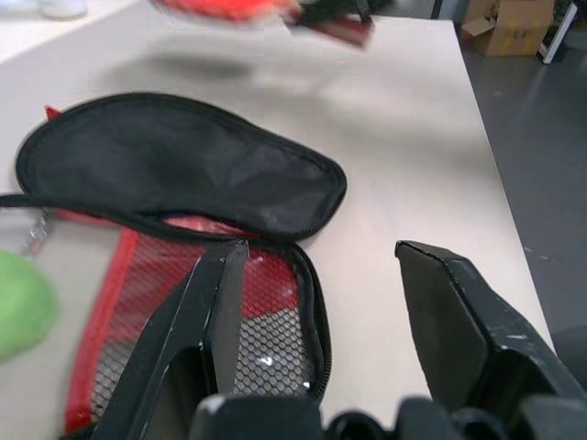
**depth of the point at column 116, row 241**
roughly 8.9 inches

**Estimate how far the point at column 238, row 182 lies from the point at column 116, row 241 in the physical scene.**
roughly 3.6 inches

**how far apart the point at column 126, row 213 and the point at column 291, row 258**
roughly 4.1 inches

